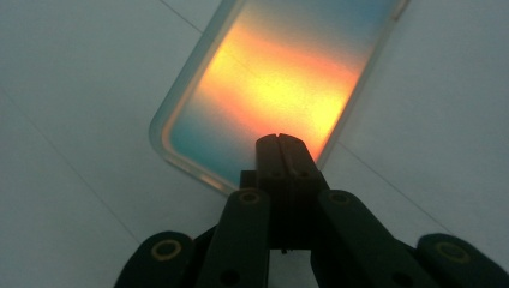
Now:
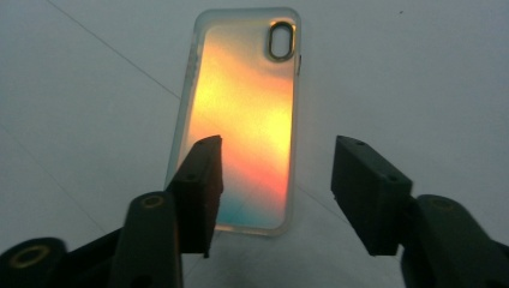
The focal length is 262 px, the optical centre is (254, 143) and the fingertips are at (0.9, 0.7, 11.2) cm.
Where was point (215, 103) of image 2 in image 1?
[255, 45]
